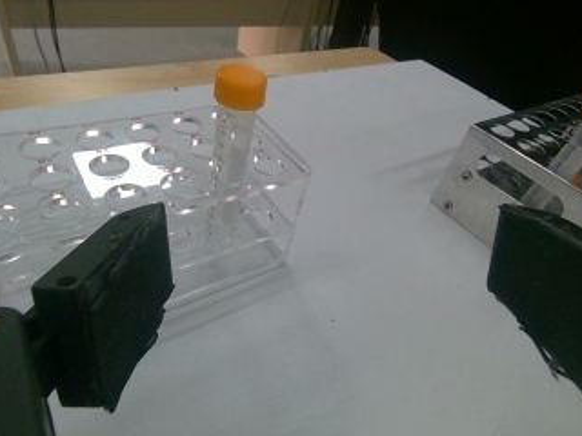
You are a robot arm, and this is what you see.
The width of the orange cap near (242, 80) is two centimetres.
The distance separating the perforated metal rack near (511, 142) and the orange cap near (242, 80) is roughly twenty-one centimetres.
